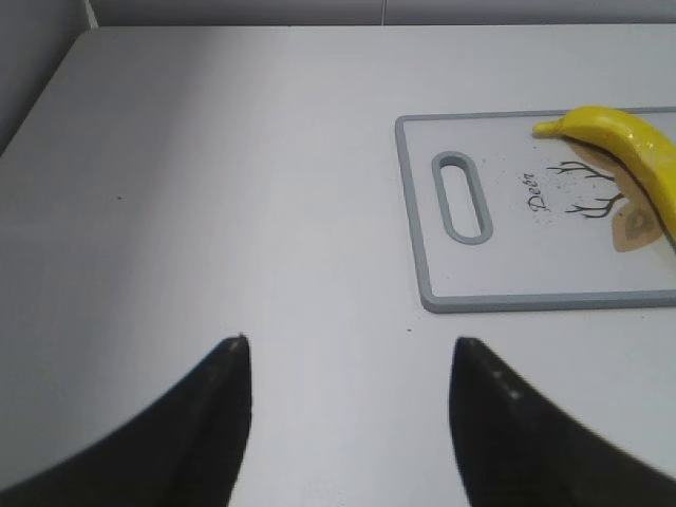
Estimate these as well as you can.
(1) Is 30 in more than the distance from the fingertips to the banana? Write 1 for yes and 0 for no.
Solution: 1
